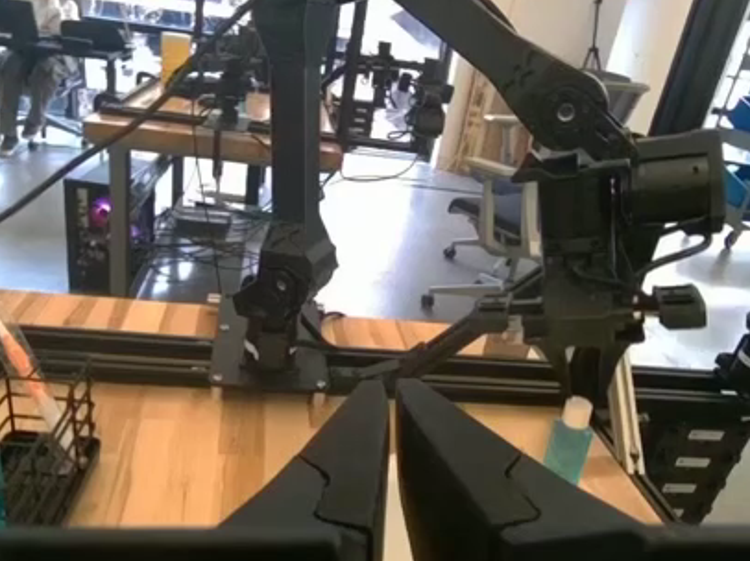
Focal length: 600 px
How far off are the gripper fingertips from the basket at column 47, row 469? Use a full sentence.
The basket at column 47, row 469 sits 443 mm from the gripper's fingertips.
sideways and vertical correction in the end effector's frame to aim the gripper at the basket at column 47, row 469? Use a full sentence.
The in-plane displacement from the gripper axis to the basket at column 47, row 469 amounts to 240 mm left and 229 mm down.
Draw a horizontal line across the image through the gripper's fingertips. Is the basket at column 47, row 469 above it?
No.
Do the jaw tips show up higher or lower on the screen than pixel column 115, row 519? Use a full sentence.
The jaw tips are higher in the photo.
